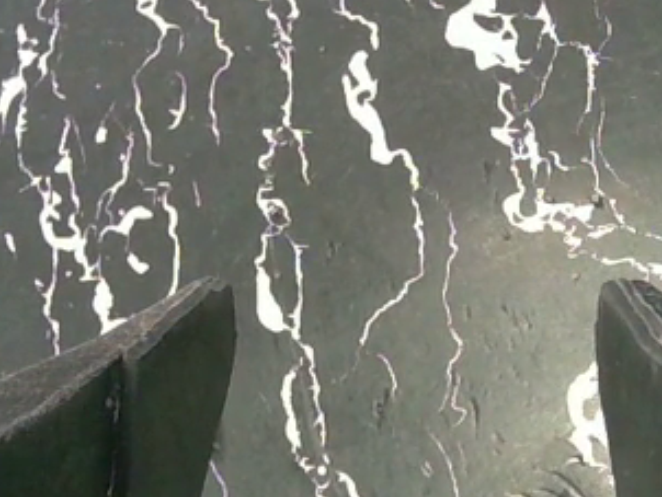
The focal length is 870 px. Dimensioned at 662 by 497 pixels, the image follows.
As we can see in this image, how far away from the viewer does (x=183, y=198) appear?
35.9 cm

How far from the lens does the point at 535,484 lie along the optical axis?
0.263 metres

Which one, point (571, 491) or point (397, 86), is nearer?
point (571, 491)

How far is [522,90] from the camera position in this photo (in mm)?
307

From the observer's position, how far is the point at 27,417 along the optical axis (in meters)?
0.090

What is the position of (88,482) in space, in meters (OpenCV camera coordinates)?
(-0.024, 0.024, 0.095)

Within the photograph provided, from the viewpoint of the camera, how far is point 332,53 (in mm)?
351

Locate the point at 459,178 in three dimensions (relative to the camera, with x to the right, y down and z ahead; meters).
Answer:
(0.047, -0.025, 0.307)

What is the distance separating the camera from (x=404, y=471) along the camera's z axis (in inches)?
11.15

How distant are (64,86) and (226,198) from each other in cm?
11.4

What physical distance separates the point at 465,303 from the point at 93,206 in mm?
172

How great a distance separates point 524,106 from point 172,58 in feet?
0.540

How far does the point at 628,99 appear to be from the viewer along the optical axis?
11.33 inches

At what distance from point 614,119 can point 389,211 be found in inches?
3.44

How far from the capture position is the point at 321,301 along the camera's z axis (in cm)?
31.6

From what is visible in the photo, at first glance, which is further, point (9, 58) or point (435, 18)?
point (9, 58)

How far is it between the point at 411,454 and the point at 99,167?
0.620ft

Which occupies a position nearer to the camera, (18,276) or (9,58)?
(18,276)

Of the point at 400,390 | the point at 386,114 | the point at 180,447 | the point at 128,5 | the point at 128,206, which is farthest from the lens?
the point at 128,5

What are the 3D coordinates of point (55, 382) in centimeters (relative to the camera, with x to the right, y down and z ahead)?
(-3.0, 1.5, 10.1)

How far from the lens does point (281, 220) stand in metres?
0.335

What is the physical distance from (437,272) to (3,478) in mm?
231

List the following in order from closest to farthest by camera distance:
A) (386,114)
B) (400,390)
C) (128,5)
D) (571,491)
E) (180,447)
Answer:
(180,447) < (571,491) < (400,390) < (386,114) < (128,5)
